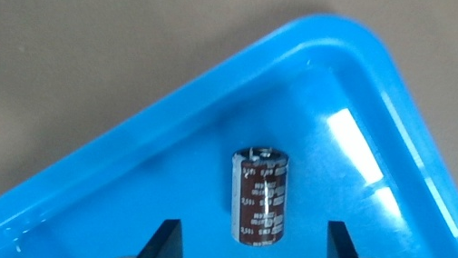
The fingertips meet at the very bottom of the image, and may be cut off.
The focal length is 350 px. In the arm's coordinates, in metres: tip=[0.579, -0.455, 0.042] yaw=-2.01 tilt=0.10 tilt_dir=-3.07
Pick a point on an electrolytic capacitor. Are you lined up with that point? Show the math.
Electrolytic capacitor: pixel (261, 194)
Where the gripper would land: (254, 227)
Gap right in the picture ≈ 0.004 m
Gap up in the picture ≈ 0.019 m
Picture right, in the arm's axes = (cos(yaw), sin(yaw)) = (cos(-2.01), sin(-2.01)) = (-0.425, -0.905)
Picture up, in the arm's axes = (-sin(yaw), cos(yaw)) = (0.905, -0.425)
Move = gap right × picture right + gap up × picture up = 0.004 × (-0.425, -0.905) + 0.019 × (0.905, -0.425) = (0.015, -0.012) m
Goal = tip + move = (0.579, -0.455) + (0.015, -0.012) = (0.594, -0.467) m
Length of the move = √(0.015² + (-0.012)²) = 0.019 m
Lined up (within 0.02 m)? 0.019 < 0.02, so yes
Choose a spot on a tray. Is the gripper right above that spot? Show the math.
Tray: pixel (418, 164)
Where the gripper would land: (254, 227)
Gap right in the picture ≈ 0.084 m
Gap up in the picture ≈ 0.033 m
Picture right, in the arm's axes = (cos(yaw), sin(yaw)) = (cos(-2.01), sin(-2.01)) = (-0.425, -0.905)
Picture up, in the arm's axes = (-sin(yaw), cos(yaw)) = (0.905, -0.425)
Move = gap right × picture right + gap up × picture up = 0.084 × (-0.425, -0.905) + 0.033 × (0.905, -0.425) = (-0.006, -0.090) m
Goal = tip + move = (0.579, -0.455) + (-0.006, -0.090) = (0.573, -0.545) m
Length of the move = √((-0.006)² + (-0.090)²) = 0.090 m
Lined up (within 0.02 m)? 0.090 ≥ 0.02, so no
